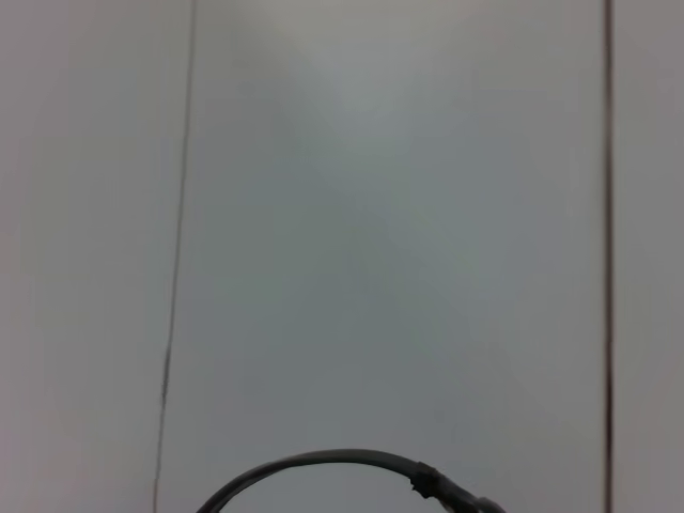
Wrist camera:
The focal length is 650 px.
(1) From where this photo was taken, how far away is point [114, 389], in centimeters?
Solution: 64.1
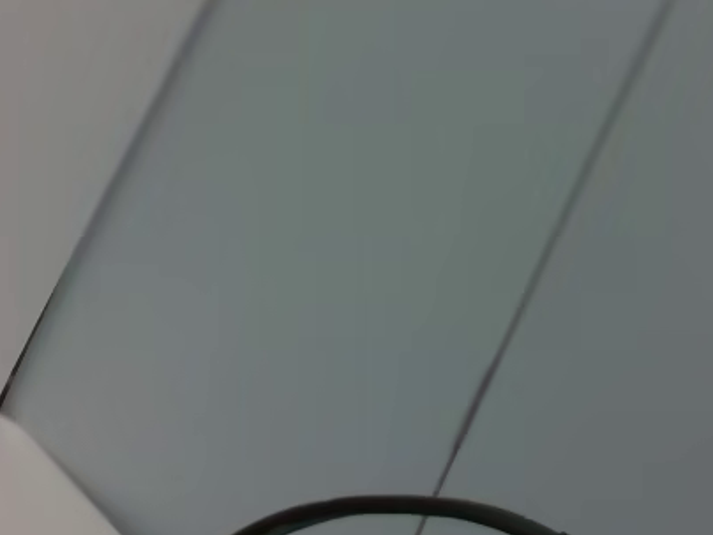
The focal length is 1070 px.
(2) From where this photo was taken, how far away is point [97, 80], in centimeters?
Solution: 80.2
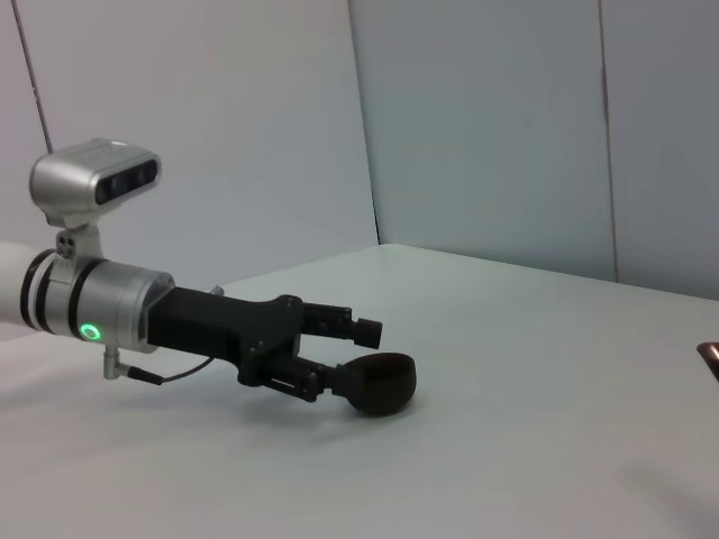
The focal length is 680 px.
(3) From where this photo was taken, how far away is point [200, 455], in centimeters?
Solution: 43.3
